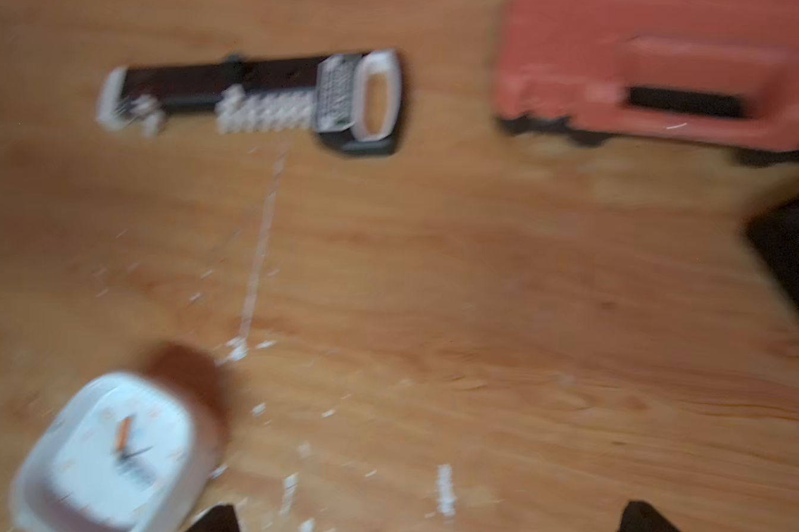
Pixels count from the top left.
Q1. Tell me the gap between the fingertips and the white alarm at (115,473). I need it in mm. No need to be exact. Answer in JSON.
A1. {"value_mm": 301}

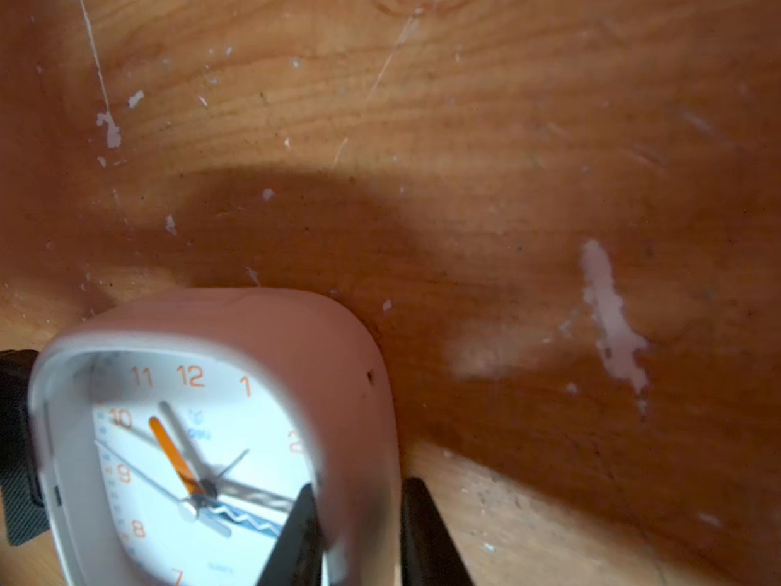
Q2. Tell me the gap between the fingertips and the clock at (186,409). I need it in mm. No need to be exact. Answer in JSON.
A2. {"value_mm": 52}

